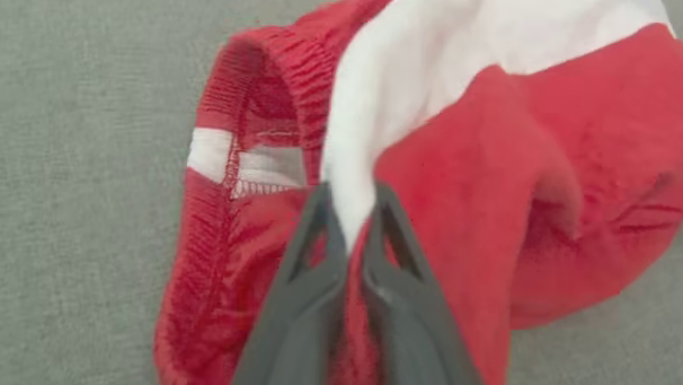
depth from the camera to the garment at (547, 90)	18.6 centimeters
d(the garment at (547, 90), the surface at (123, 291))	15.6 centimeters
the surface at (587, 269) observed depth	19.3 centimeters
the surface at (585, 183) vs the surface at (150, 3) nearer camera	the surface at (585, 183)
